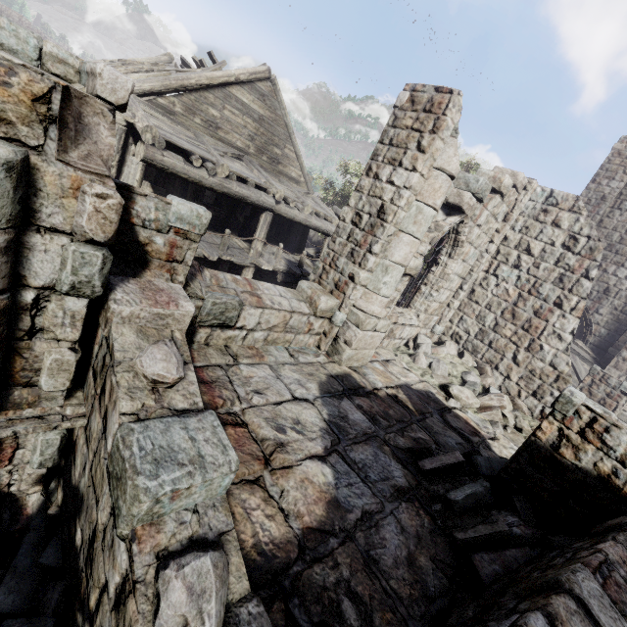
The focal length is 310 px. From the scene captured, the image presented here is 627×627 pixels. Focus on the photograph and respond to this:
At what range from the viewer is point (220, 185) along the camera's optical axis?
9797 mm

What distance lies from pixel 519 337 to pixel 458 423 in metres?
4.01

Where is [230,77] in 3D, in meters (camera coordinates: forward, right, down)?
(10.59, -2.80, -7.96)

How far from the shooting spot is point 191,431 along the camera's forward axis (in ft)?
8.24

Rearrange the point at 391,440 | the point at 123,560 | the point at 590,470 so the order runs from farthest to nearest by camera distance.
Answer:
1. the point at 391,440
2. the point at 590,470
3. the point at 123,560

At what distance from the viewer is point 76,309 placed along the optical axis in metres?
2.71

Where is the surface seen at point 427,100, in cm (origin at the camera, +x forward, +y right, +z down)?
(569, 207, -387)

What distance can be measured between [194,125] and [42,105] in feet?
34.4

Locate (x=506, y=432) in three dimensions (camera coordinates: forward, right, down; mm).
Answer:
(7672, 4711, 2913)

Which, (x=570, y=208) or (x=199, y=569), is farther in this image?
(x=570, y=208)

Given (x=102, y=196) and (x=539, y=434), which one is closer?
(x=102, y=196)

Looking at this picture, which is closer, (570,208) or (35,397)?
(35,397)

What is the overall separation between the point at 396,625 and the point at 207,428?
91.5 inches

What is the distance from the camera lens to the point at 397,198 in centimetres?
593

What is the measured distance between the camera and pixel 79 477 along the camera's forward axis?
9.92ft

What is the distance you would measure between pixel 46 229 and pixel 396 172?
5525mm

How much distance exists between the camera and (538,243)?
29.7 ft

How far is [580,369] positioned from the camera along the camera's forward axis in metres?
13.8

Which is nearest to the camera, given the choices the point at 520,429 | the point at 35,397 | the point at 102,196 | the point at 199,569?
the point at 199,569

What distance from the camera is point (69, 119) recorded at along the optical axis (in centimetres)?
214

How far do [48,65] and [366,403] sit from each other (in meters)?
6.10

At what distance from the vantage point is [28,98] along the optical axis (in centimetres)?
193

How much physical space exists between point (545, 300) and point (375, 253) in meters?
5.95
